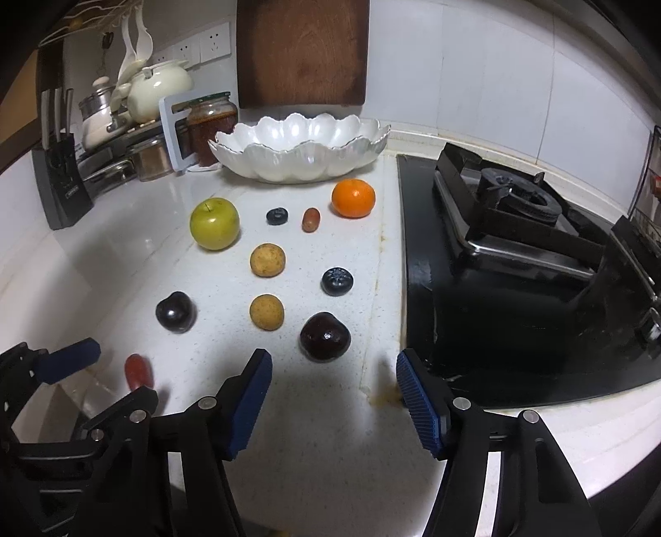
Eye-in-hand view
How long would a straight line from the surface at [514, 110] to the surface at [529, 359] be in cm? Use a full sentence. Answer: The surface at [529, 359] lies at a distance from the surface at [514, 110] of about 52.1 cm.
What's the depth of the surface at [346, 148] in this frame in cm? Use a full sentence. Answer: The picture puts the surface at [346, 148] at a depth of 26.6 cm.
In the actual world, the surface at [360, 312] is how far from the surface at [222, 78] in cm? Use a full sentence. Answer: From the surface at [360, 312] to the surface at [222, 78] it is 60.5 cm.
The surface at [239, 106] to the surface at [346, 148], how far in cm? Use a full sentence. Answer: Taking depth into account, the surface at [239, 106] and the surface at [346, 148] are 35.6 cm apart.
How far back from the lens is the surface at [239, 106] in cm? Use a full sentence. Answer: The surface at [239, 106] has a depth from the camera of 42.7 cm.
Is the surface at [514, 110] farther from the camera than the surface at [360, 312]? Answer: Yes.
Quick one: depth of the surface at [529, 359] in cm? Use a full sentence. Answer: The camera sees the surface at [529, 359] at a depth of 13.3 cm.
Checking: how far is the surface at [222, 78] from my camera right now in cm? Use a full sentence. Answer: Seen from the camera, the surface at [222, 78] lies at a depth of 39.8 cm.
